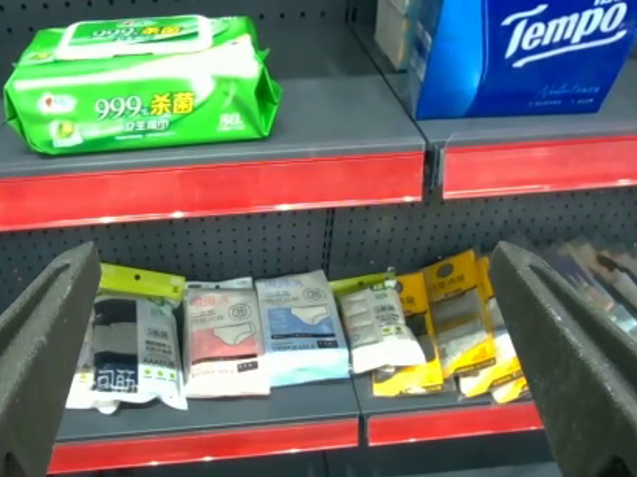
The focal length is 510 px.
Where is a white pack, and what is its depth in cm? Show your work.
Pixel: (225, 347)
Opposite edges: (187, 341), (261, 335)
Apparent span = √((261 − 187)² + (341 − 335)²) = 74 px
True span ≈ 11.0 cm
Distance from the camera = focal length × true span ÷ apparent span = 510 × 11.0 ÷ 74 = 75.8 cm
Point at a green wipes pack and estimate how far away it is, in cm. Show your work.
Pixel: (155, 82)
Opposite edges: (6, 93), (267, 73)
Apparent span = √((267 − 6)² + (93 − 73)²) = 262 px
True span ≈ 18.6 cm
Distance from the camera = focal length × true span ÷ apparent span = 510 × 18.6 ÷ 262 = 36.2 cm
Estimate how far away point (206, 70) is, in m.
0.365
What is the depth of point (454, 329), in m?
0.771
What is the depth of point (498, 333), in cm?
72.6
